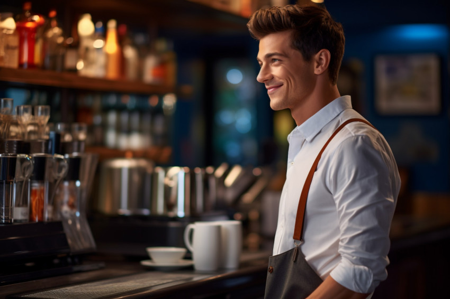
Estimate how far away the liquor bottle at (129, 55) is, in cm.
332.0
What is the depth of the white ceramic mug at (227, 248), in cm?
221.5
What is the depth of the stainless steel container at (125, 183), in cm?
277.5
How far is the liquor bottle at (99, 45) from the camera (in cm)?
304.7
